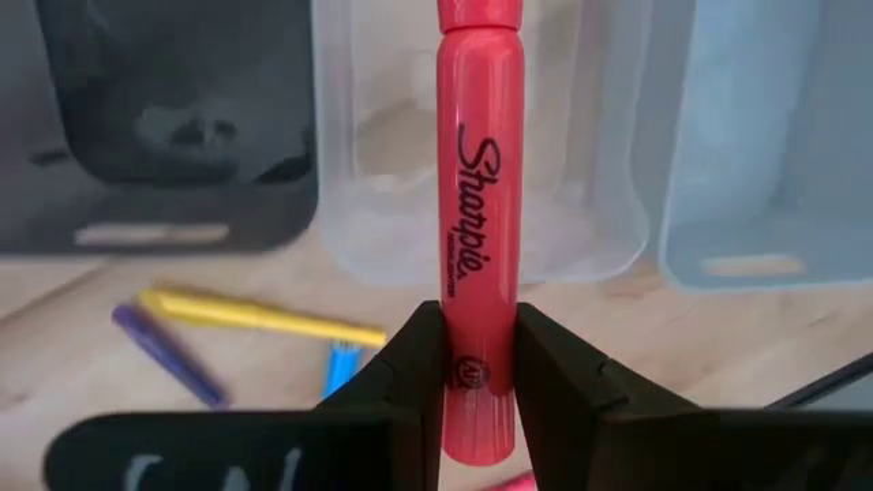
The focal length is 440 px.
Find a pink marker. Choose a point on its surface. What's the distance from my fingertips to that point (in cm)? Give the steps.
Where the fingertips would meet: pixel (480, 327), depth ≈ 11.0 cm
Pink marker: pixel (476, 205), depth ≈ 8.6 cm
Ahead = object depth − fingertip depth = 8.6 − 11.0 = -2.4 cm
Right of the fingertips ≈ -0.3 cm
Down from the fingertips ≈ -2.8 cm
Straight-line distance = √(ahead² + right² + down²) = √((-2.4)² + (-0.3)² + (-2.8)²) = 3.7 cm
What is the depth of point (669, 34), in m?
0.18
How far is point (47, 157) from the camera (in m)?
0.22
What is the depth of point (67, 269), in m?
0.24
